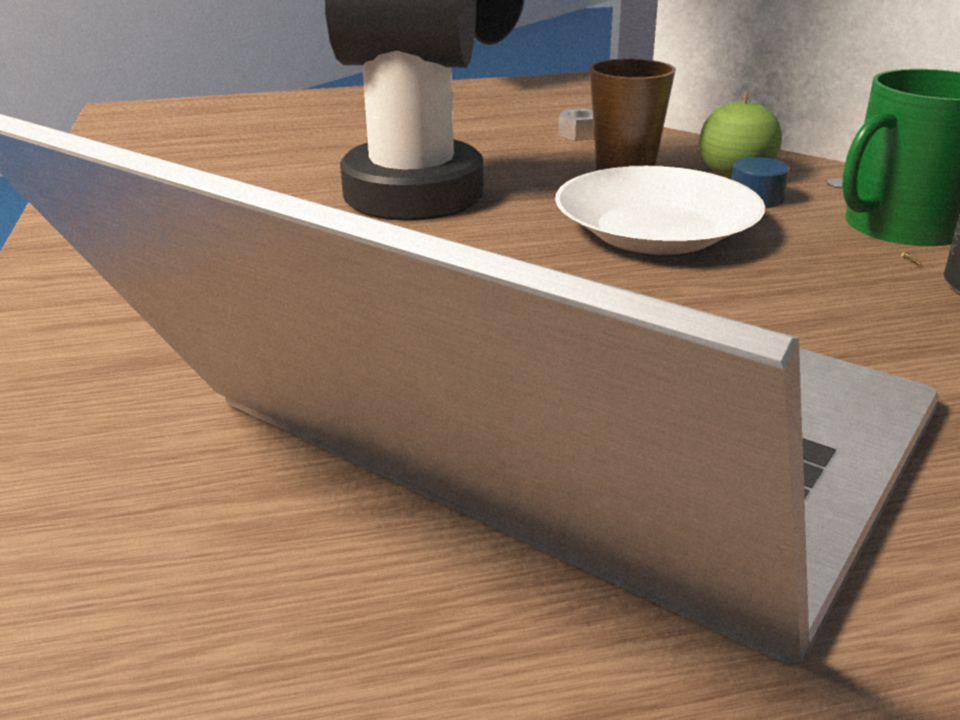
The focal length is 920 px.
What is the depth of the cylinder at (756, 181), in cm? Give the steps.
Actual span ≈ 4.3 cm
Edge pixels: (732, 177), (786, 186)
Span in pixels = √((786 - 732)² + (186 - 177)²) = 55 px
Distance = focal length × actual span / span in pixels = 920 × 4.3 / 55 = 71.9 cm
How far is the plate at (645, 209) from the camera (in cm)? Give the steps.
Actual span ≈ 14.9 cm
Edge pixels: (557, 204), (761, 216)
Span in pixels = √((761 - 557)² + (216 - 204)²) = 204 px
Distance = focal length × actual span / span in pixels = 920 × 14.9 / 204 = 67.2 cm
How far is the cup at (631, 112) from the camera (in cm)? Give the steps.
Actual span ≈ 6.0 cm
Edge pixels: (593, 115), (666, 110)
Span in pixels = √((666 - 593)² + (115 - 110)²) = 73 px
Distance = focal length × actual span / span in pixels = 920 × 6.0 / 73 = 75.6 cm
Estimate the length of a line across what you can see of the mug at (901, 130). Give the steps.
Actual span ≈ 13.5 cm
Edge pixels: (901, 69), (901, 243)
Span in pixels = 243 - 69 = 174 px
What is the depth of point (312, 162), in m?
0.852
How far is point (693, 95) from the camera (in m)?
0.903
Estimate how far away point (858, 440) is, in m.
0.445
